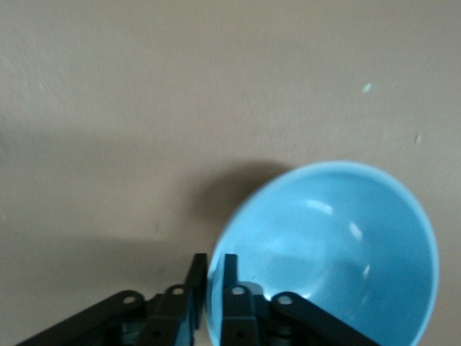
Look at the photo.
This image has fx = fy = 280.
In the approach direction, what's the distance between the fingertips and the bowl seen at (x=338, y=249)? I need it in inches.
approx. 1.1 in
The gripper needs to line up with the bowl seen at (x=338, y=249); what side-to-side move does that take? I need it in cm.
right by 8.3 cm
